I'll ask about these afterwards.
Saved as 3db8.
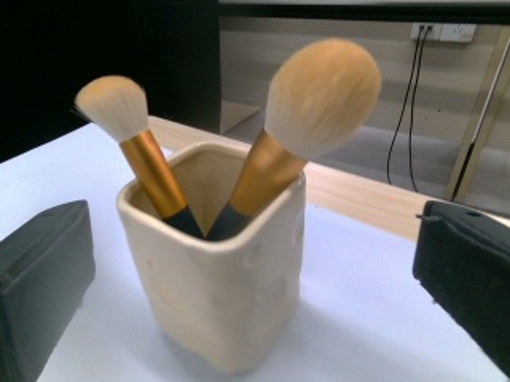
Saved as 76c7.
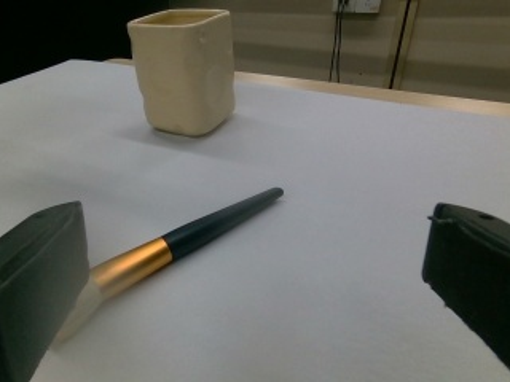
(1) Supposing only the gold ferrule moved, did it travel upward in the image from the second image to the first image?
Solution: yes
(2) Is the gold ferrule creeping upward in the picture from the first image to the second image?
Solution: no
